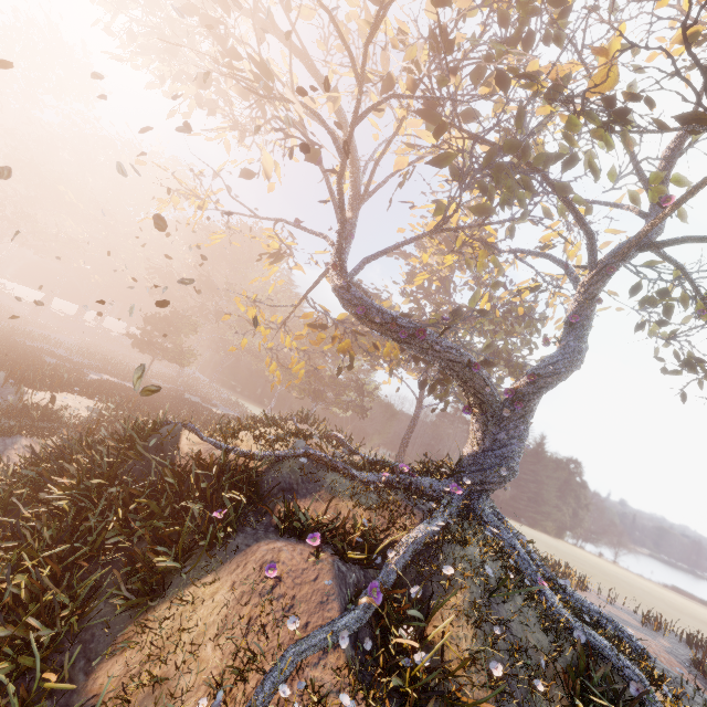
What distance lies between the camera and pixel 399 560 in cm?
805

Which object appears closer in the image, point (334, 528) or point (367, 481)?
point (334, 528)

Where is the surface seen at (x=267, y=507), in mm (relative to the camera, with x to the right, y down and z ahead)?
(-2132, 3838, 8805)

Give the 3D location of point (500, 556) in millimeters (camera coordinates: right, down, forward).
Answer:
(3931, 5403, 9422)

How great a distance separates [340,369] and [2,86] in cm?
7921

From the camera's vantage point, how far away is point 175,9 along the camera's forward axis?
641cm

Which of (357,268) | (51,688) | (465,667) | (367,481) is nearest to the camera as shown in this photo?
(51,688)

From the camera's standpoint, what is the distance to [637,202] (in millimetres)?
12891

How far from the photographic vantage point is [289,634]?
6172 millimetres

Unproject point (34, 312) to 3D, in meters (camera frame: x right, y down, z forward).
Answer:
(-52.35, -6.80, 58.06)

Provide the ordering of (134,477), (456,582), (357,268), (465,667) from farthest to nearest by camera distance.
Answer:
(357,268) → (134,477) → (456,582) → (465,667)

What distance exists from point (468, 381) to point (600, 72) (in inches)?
379

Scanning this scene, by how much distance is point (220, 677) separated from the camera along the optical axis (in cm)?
559

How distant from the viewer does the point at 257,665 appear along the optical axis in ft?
18.1

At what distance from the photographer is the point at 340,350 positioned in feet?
68.5

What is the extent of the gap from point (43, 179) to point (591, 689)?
70.4 meters

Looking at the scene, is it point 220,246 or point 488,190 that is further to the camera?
point 220,246

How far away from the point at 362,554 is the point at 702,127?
42.6 ft

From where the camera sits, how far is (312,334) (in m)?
46.2

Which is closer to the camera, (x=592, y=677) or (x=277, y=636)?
(x=277, y=636)

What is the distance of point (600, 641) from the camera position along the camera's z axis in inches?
305

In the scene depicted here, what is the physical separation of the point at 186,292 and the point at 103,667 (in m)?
51.5

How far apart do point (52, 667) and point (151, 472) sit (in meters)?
3.80
